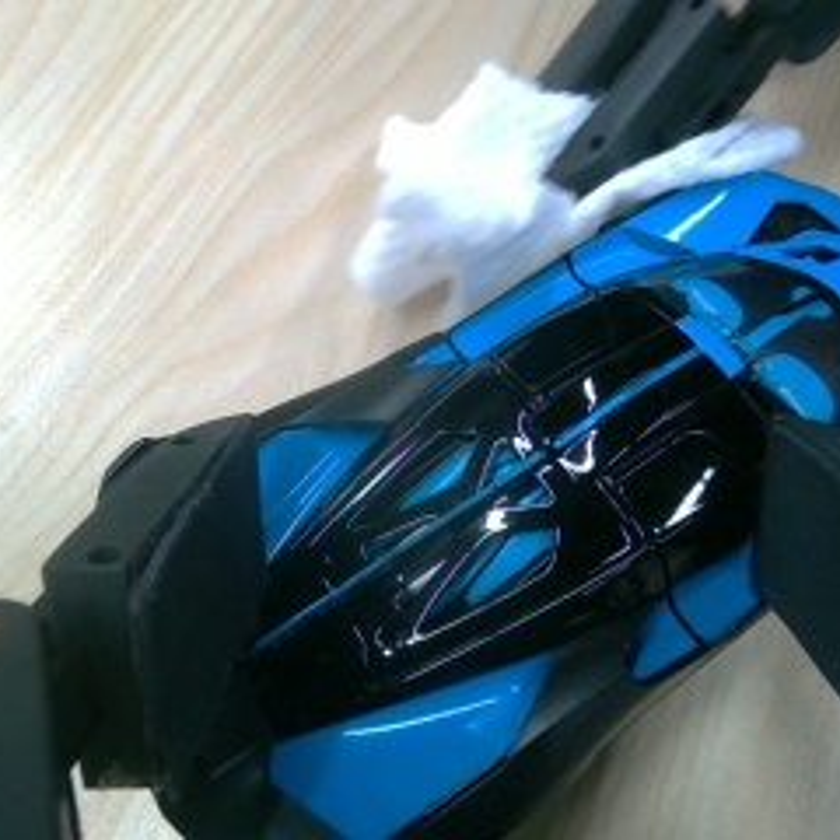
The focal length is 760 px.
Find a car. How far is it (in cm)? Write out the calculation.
Location: (505, 484)
Edges: (407, 351), (675, 683)
Span in the image = √((675 − 407)² + (683 − 351)²) = 427 px
Actual span ≈ 5.3 cm
Depth = focal length × actual span / span in the image = 760 × 5.3 / 427 = 9.4 cm
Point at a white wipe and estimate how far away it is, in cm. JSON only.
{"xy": [477, 222], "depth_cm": 13.4}
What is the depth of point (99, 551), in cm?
6.5
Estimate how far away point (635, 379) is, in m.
0.09
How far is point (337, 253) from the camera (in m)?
0.16
